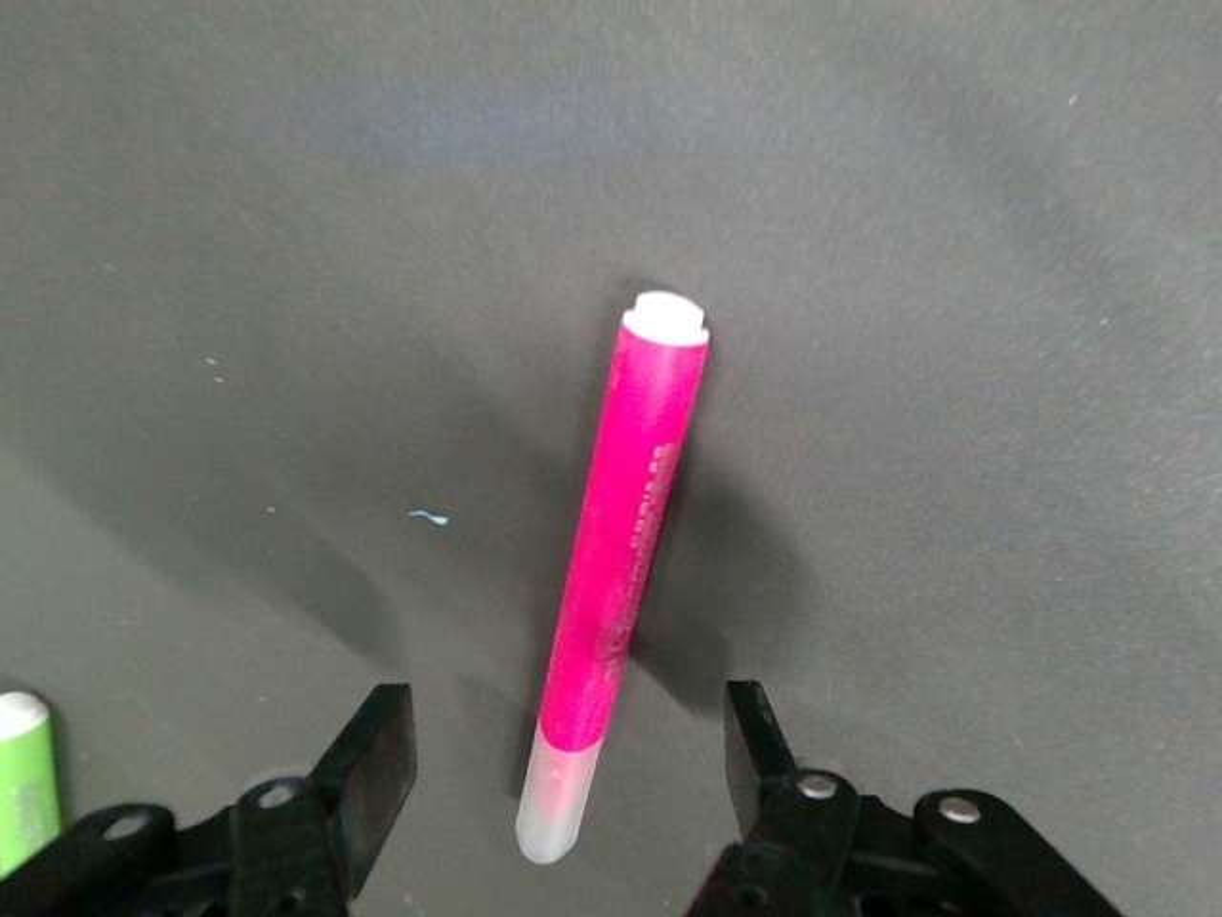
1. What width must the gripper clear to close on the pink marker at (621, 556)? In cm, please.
About 1.5 centimeters across.
